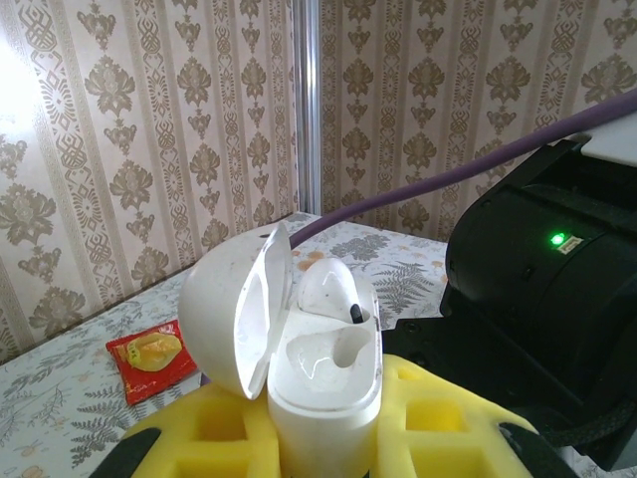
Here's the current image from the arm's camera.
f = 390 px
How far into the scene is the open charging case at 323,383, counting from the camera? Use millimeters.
Around 66 millimeters.
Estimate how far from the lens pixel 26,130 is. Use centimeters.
Around 43.9 centimeters.
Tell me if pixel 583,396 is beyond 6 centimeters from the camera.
Yes.
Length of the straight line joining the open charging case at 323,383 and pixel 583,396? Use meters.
About 0.092 meters apart.
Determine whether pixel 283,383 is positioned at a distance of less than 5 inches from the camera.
Yes.
